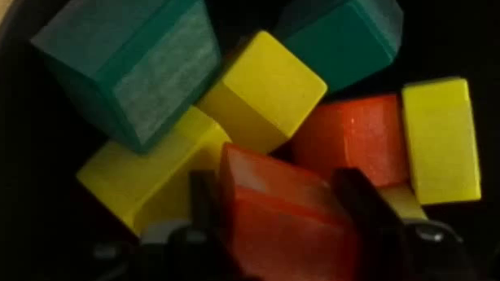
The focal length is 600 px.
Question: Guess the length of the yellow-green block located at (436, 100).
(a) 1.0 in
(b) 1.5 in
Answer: b

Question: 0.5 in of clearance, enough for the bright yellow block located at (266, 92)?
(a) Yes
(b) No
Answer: b

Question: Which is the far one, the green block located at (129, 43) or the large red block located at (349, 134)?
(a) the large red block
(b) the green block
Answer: a

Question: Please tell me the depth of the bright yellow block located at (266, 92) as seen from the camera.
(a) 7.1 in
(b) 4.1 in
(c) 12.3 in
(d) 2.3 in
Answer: a

